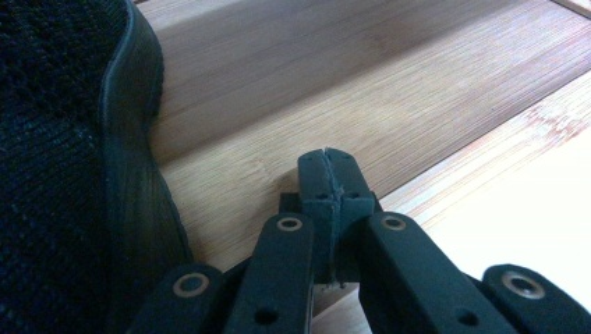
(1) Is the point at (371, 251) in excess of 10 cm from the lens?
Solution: No
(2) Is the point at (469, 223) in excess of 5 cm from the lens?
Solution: Yes
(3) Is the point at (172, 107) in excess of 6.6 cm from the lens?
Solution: Yes
